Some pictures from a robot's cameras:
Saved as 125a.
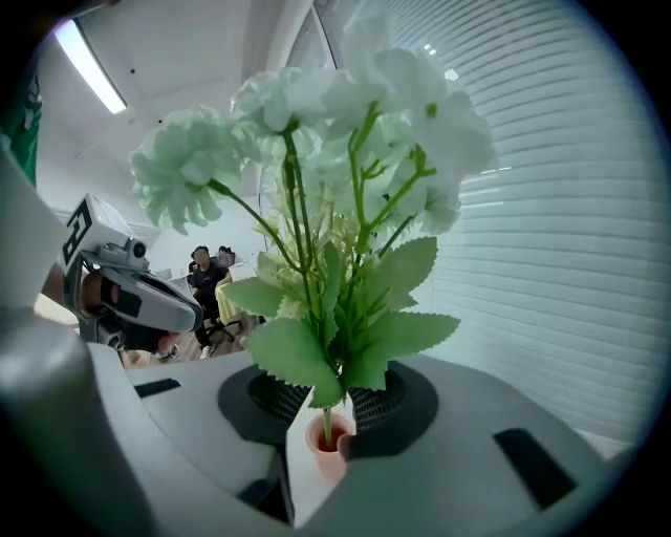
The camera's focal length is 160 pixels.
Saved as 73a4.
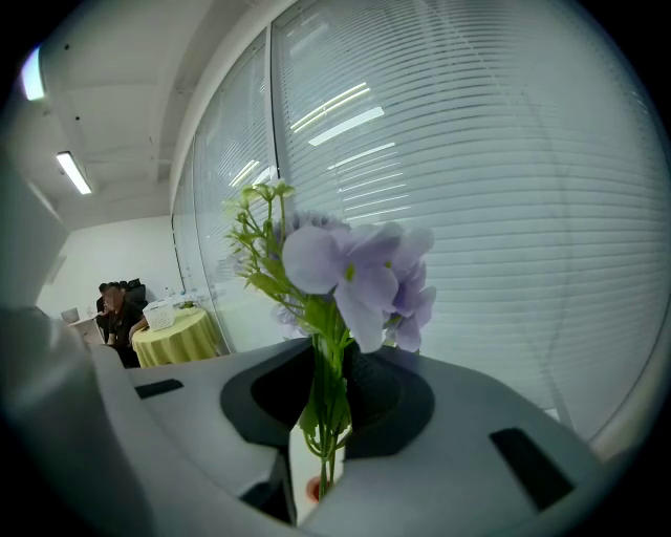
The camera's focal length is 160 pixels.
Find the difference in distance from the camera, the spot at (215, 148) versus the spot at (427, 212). 1.3 feet
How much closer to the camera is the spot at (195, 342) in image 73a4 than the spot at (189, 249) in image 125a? 4.0 feet
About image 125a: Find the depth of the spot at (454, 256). 0.8 feet
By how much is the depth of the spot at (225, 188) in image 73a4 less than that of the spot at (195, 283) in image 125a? 3.8 feet
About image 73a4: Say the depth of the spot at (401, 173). 0.8 feet
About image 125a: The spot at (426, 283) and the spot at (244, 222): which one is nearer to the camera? the spot at (426, 283)
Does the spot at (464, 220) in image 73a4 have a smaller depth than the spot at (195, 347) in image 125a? yes
